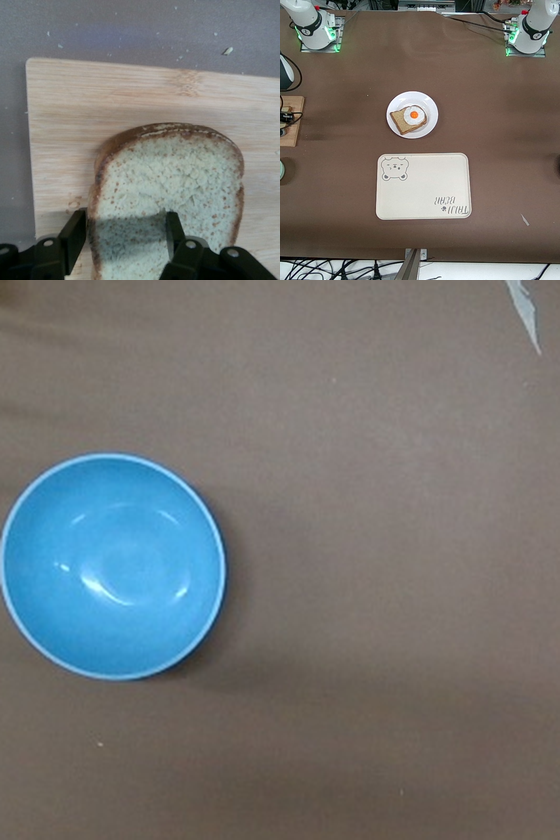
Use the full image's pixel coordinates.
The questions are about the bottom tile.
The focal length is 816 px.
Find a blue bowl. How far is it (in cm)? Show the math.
Position in the image: (112, 566)
Opposite edges: (112, 455), (112, 679)
Size in pixels = 679 - 455 = 224 px
Actual size ≈ 13.7 cm
Depth = focal length * actual size / size in pixels = 816 * 13.7 / 224 = 49.9 cm
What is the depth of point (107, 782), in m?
0.556
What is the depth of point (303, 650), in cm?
54.6
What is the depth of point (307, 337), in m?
0.520
